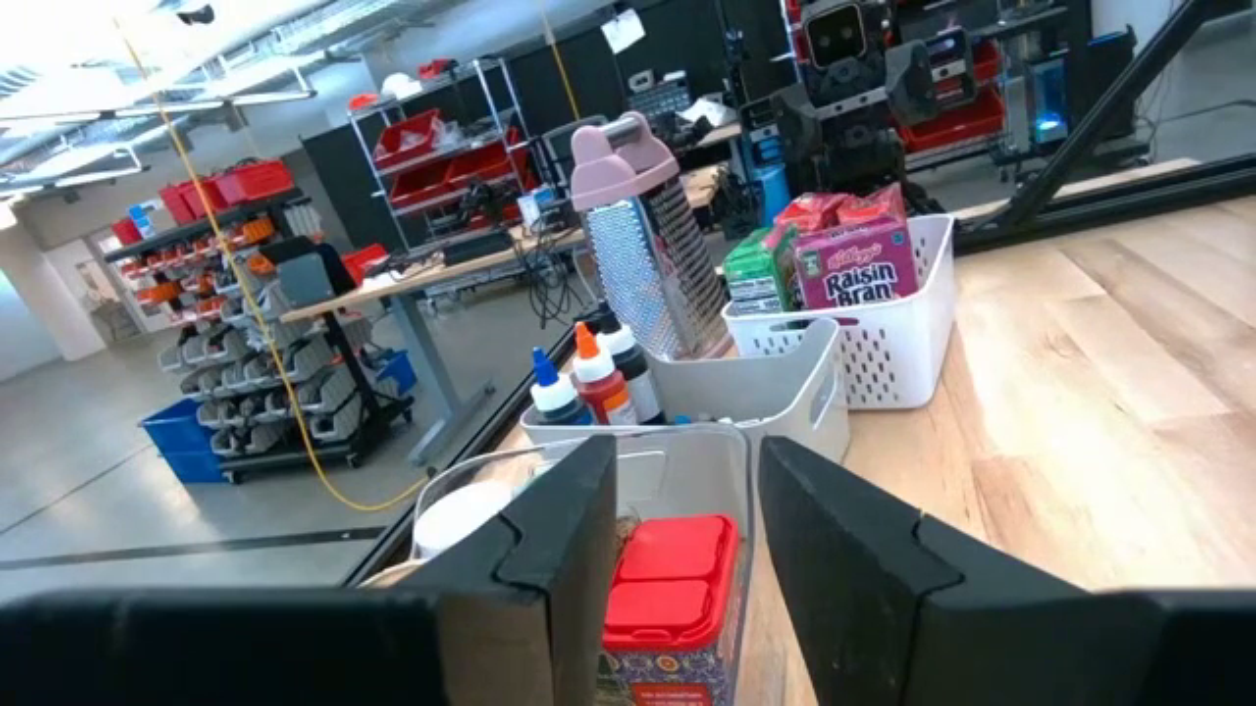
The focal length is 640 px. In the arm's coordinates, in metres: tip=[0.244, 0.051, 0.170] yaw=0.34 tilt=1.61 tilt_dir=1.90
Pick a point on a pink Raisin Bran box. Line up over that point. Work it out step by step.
Pink Raisin Bran box: at (852, 257)
Where the gripper would land: below the picture
Offset right in the picture ≈ 0.128 m
Offset up in the picture ≈ 0.337 m
Picture right, in the arm's axes = (cos(yaw), sin(yaw)) = (cos(0.34), sin(0.34)) = (0.943, 0.333)
Picture up, in the arm's axes = (-sin(yaw), cos(yaw)) = (-0.333, 0.943)
Move = offset right * picture right + offset up * picture up = 0.128 * (0.943, 0.333) + 0.337 * (-0.333, 0.943) = (0.008, 0.360) m
Goal = tip + move = (0.244, 0.051) + (0.008, 0.360) = (0.252, 0.411) m
Length of the move = sqrt(0.008^2 + 0.360^2) = 0.360 m
Lined up before moving (within 0.02 m)? 0.360 >= 0.02, so no
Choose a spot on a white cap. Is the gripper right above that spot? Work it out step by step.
White cap: at (556, 395)
Where the gripper would land: below the picture
Offset right in the picture ≈ -0.089 m
Offset up in the picture ≈ 0.296 m
Picture right, in the arm's axes = (cos(yaw), sin(yaw)) = (cos(0.34), sin(0.34)) = (0.943, 0.333)
Picture up, in the arm's axes = (-sin(yaw), cos(yaw)) = (-0.333, 0.943)
Move = offset right * picture right + offset up * picture up = -0.089 * (0.943, 0.333) + 0.296 * (-0.333, 0.943) = (-0.182, 0.249) m
Goal = tip + move = (0.244, 0.051) + (-0.182, 0.249) = (0.062, 0.300) m
Length of the move = sqrt((-0.182)^2 + 0.249^2) = 0.308 m
Lined up (within 0.02 m)? 0.308 >= 0.02, so no
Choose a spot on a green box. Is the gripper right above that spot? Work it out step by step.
Green box: at (756, 263)
Where the gripper would land: below the picture
Offset right in the picture ≈ 0.066 m
Offset up in the picture ≈ 0.354 m
Picture right, in the arm's axes = (cos(yaw), sin(yaw)) = (cos(0.34), sin(0.34)) = (0.943, 0.333)
Picture up, in the arm's axes = (-sin(yaw), cos(yaw)) = (-0.333, 0.943)
Move = offset right * picture right + offset up * picture up = 0.066 * (0.943, 0.333) + 0.354 * (-0.333, 0.943) = (-0.056, 0.356) m
Goal = tip + move = (0.244, 0.051) + (-0.056, 0.356) = (0.188, 0.407) m
Length of the move = sqrt((-0.056)^2 + 0.356^2) = 0.360 m
Lined up (within 0.02 m)? 0.360 >= 0.02, so no
